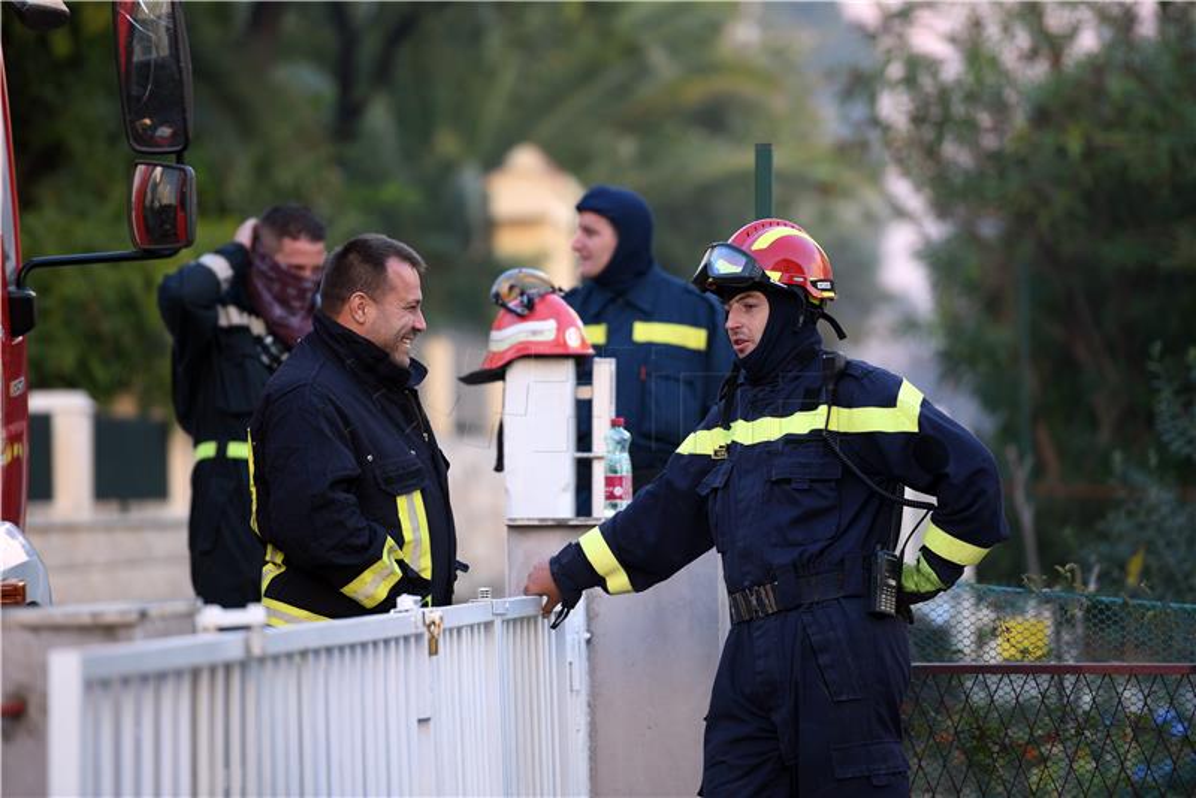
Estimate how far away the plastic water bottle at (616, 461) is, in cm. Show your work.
Edge pixels: (618, 416), (618, 511)
Real span ≈ 32.1 cm
Span in pixels = 511 − 416 = 95 px
Focal length ≈ 3600 px
Distance from the camera = focal length × real span / span in pixels = 3600 × 32.1 / 95 = 1216.4 cm
